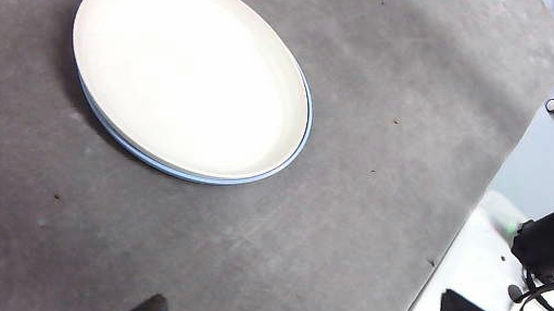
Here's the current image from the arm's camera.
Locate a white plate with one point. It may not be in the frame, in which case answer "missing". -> (188, 73)
